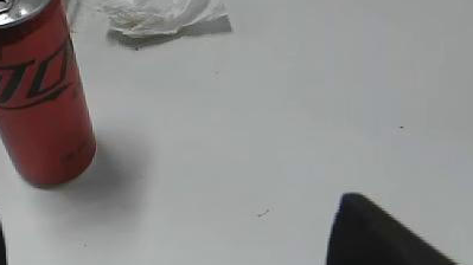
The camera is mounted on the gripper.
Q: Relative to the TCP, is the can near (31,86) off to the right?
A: nope
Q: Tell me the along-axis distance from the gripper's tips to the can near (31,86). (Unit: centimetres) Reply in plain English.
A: The approach depth from the fingertips to the can near (31,86) is about 19.0 centimetres.
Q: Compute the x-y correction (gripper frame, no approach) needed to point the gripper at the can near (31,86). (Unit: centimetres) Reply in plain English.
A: Aligning the claw with the can near (31,86) in the end effector's frame takes 7.0 centimetres left and 3.6 centimetres down.
